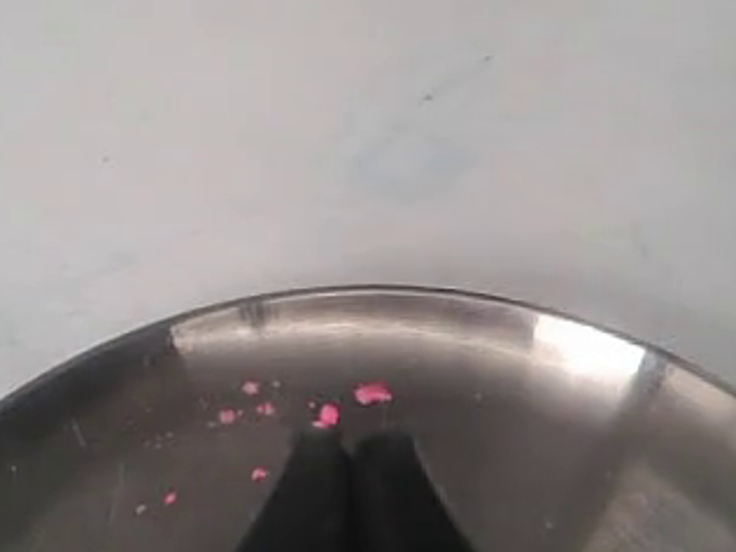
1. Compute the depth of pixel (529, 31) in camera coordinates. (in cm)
Approx. 48.6 cm
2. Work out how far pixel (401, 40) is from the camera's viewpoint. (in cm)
Approx. 47.4 cm
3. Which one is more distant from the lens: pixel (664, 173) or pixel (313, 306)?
Pixel (664, 173)
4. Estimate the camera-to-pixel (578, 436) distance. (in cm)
Approx. 30.7 cm
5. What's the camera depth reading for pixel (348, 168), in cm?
Approx. 40.4 cm
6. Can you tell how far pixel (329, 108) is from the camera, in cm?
Approx. 43.3 cm
